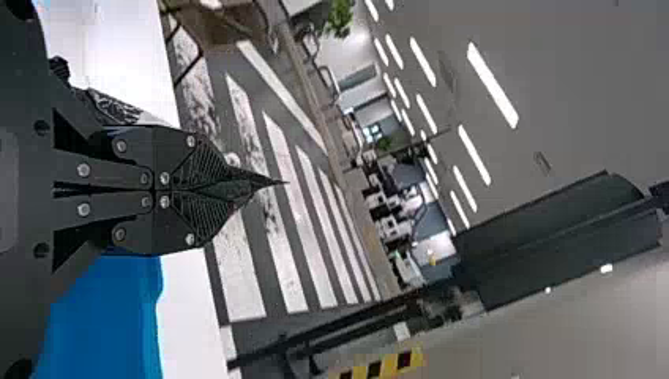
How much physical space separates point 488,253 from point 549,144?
2891 millimetres

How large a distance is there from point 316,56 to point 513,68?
4264 millimetres

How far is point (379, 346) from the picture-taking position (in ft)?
14.91

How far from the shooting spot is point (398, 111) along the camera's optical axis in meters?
7.20

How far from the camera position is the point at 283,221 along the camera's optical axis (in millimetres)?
3081

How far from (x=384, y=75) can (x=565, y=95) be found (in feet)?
14.51

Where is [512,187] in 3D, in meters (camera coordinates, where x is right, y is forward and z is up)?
(2.670, 5.293, 0.012)

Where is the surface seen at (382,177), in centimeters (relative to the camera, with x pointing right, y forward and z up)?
(102.5, 823.4, 24.6)

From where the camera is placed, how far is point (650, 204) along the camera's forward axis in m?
1.22

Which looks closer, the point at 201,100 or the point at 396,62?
the point at 201,100

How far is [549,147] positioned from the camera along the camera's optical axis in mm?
3661

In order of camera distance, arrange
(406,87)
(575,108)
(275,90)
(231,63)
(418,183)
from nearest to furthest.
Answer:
(575,108), (231,63), (275,90), (406,87), (418,183)

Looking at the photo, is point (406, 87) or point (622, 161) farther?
point (406, 87)

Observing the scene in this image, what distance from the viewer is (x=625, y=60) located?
7.315ft

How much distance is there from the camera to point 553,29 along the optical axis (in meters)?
2.80

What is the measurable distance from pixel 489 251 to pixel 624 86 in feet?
6.23

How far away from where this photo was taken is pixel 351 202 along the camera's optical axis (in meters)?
7.33

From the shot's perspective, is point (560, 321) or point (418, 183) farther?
point (418, 183)

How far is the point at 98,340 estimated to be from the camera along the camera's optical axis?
0.817 ft

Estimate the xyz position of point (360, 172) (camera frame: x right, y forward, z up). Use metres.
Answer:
(0.442, 7.342, 0.320)

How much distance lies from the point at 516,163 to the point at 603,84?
90.78 inches

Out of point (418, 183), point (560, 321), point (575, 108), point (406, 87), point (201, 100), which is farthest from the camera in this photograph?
point (418, 183)

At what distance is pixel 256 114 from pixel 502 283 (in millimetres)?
2895
